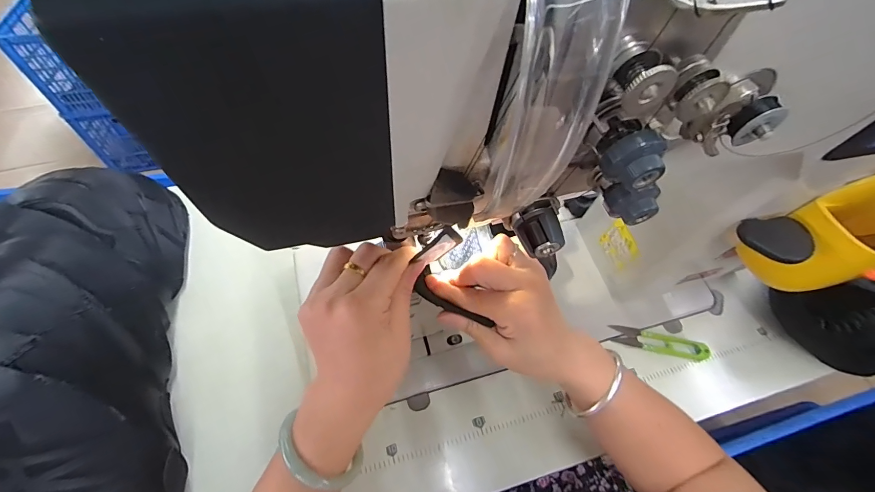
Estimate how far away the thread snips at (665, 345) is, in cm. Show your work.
Edge pixels: (610, 328), (710, 350)
True span ≈ 13.2 cm
Span in pixels = √((710 − 610)² + (350 − 328)²) = 102 px
Focal length ≈ 370 px
Depth = focal length × true span ÷ span in pixels = 370 × 13.2 ÷ 102 = 47.9 cm
